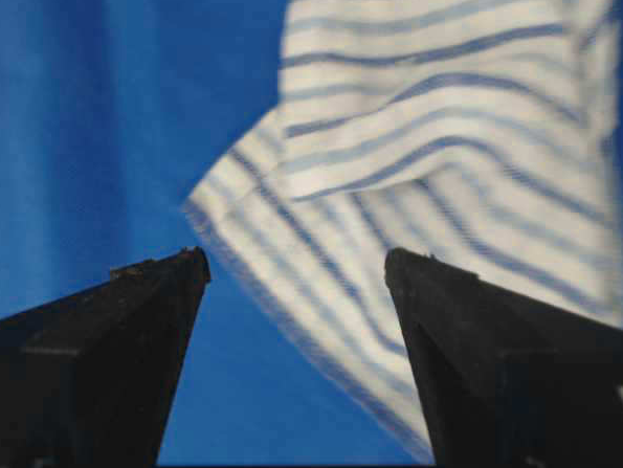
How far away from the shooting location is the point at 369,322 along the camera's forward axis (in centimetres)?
25.7

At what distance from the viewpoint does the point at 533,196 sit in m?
0.237

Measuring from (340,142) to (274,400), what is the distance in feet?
0.330

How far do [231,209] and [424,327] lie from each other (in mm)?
142

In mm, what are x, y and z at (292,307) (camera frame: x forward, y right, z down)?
(261, -7, 28)

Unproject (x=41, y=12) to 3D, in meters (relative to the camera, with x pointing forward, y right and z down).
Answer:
(0.254, -0.101, -0.083)

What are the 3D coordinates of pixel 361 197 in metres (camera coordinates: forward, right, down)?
(0.253, 0.019, -0.014)

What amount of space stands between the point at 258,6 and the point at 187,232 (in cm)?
9.1

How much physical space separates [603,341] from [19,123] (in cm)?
22.6

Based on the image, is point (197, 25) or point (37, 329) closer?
point (37, 329)

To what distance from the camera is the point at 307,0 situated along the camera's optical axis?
0.258 meters

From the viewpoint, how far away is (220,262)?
0.258 m

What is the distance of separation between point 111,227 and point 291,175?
0.231 feet

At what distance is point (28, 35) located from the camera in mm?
253

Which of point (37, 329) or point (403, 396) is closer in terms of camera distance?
point (37, 329)

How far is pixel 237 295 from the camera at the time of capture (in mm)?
259

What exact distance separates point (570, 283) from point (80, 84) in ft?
0.634

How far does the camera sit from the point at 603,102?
0.872ft

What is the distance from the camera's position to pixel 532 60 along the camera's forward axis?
0.246 meters

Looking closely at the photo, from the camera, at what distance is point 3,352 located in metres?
0.085
